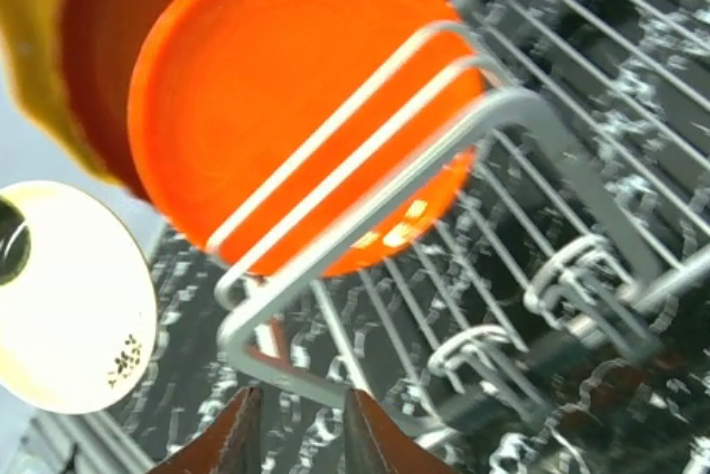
**would 8.3 inches of forward travel leave the gripper short of the orange plate seen at column 288, row 95**
no

